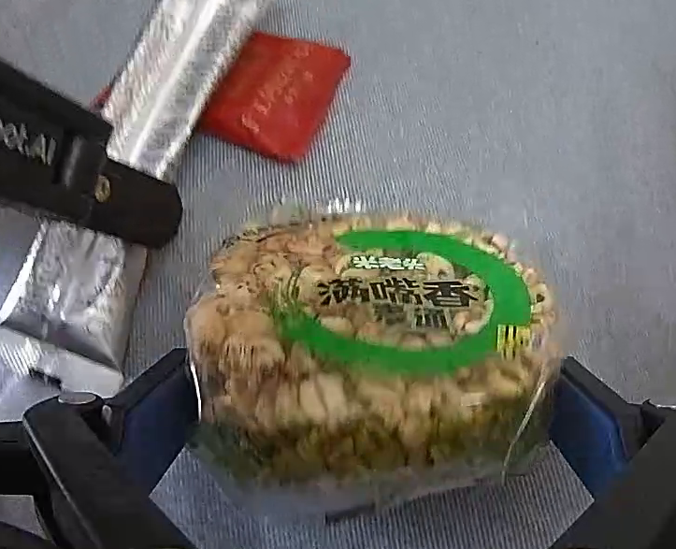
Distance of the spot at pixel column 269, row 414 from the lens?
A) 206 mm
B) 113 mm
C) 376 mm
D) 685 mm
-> B
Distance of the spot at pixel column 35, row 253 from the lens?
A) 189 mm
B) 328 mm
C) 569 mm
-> A
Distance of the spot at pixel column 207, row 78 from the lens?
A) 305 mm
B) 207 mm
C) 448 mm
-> B
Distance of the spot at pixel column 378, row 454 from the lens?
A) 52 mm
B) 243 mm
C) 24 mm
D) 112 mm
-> D
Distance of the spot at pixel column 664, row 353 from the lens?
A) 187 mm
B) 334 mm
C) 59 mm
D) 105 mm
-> A
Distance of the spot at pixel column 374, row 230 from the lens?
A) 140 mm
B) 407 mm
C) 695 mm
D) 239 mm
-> A
